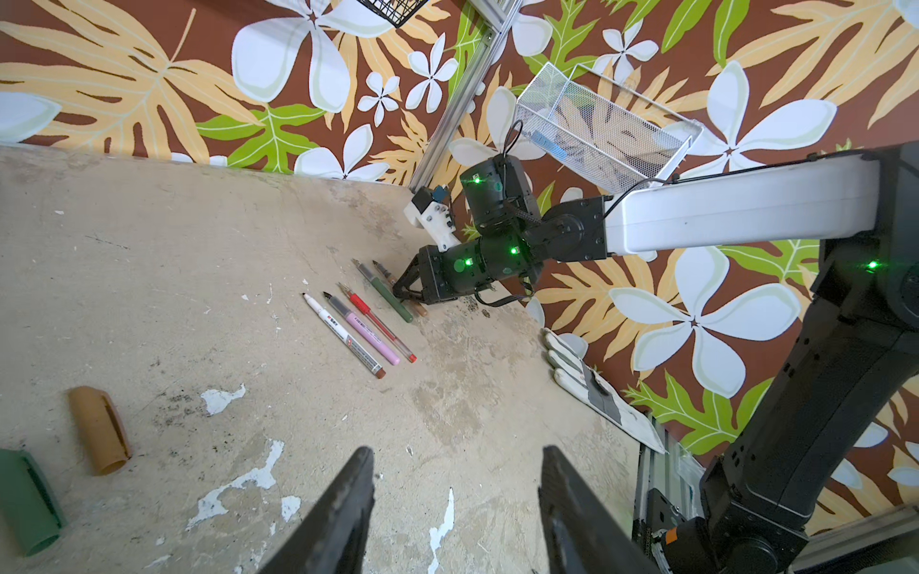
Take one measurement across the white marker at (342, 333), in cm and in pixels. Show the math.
True size ≈ 12.9 cm
Endpoints: (304, 293), (383, 376)
Apparent size = √((383 − 304)² + (376 − 293)²) = 115 px
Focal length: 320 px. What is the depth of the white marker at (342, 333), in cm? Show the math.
Distance from the camera = focal length × true size / apparent size = 320 × 12.9 / 115 = 35.9 cm
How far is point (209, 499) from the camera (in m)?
0.214
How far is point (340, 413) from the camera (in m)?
0.304
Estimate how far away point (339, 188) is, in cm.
61.2
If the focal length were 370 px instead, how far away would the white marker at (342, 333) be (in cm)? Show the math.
Distance from the camera = focal length × true size / apparent size = 370 × 12.9 / 115 = 41.5 cm
